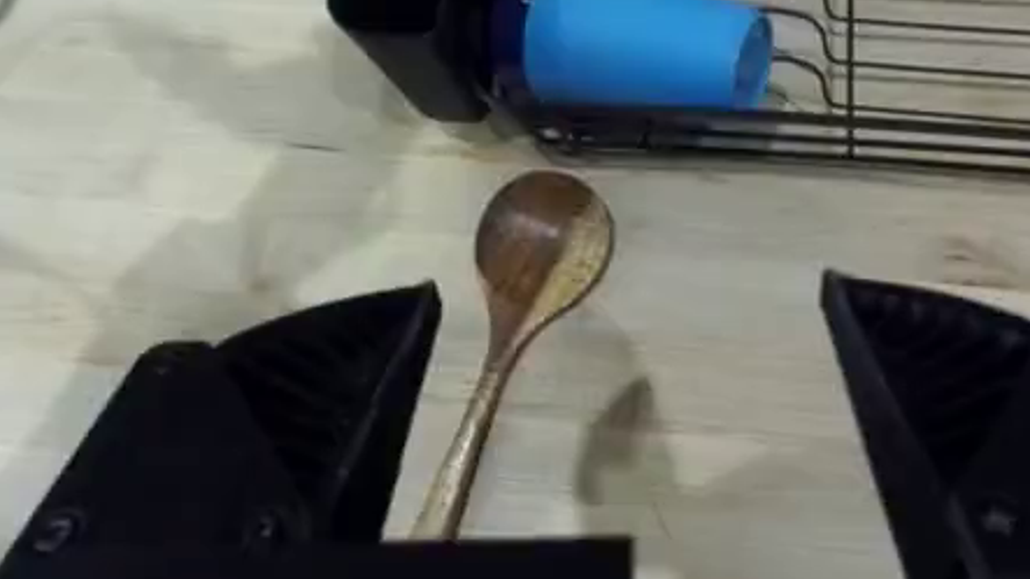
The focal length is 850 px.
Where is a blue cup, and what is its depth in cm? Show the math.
Position in the image: (605, 36)
Opposite edges: (491, 26), (771, 46)
Apparent size = sqrt((771 - 491)^2 + (46 - 26)^2) = 281 px
Actual size: about 13.2 cm
Distance = focal length * actual size / apparent size = 850 * 13.2 / 281 = 39.9 cm
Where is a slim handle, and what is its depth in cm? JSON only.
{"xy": [447, 501], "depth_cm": 41.5}
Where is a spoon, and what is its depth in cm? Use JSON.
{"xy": [545, 236], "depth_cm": 44.5}
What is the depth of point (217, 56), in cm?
51.2
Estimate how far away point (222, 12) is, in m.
0.52
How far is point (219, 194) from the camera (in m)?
0.48
